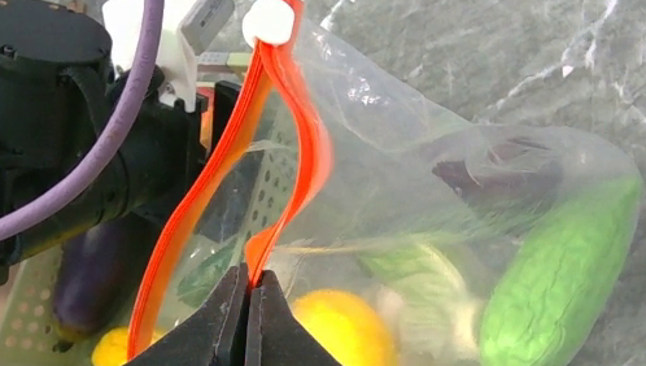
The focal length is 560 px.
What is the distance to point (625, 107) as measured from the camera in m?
0.390

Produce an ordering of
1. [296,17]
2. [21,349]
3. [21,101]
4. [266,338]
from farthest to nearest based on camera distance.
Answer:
[21,349], [21,101], [296,17], [266,338]

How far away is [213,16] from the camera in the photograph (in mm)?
304

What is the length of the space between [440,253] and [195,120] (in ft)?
0.501

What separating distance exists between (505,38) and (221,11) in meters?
0.234

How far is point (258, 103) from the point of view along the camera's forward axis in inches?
7.28

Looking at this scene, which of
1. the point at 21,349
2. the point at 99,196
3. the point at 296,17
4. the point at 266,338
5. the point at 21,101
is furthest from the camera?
the point at 21,349

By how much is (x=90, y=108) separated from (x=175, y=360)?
175mm

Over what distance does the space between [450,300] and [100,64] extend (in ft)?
0.670

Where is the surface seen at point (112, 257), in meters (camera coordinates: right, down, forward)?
(-0.174, 0.061, 0.448)

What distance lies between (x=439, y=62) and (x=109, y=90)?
29.0 cm

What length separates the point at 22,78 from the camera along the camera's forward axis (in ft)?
0.689

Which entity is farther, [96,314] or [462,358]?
[96,314]

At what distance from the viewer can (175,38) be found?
0.933ft

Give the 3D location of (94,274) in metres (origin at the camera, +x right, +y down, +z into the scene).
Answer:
(-0.189, 0.075, 0.445)

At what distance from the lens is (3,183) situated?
0.231m

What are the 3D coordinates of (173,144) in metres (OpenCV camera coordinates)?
(-0.085, -0.022, 0.314)

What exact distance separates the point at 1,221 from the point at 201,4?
0.489 ft

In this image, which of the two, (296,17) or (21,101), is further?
(21,101)

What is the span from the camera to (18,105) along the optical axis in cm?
21.6

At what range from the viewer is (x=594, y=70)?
407 millimetres

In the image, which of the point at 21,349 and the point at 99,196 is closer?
the point at 99,196

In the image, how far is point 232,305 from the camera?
111 millimetres
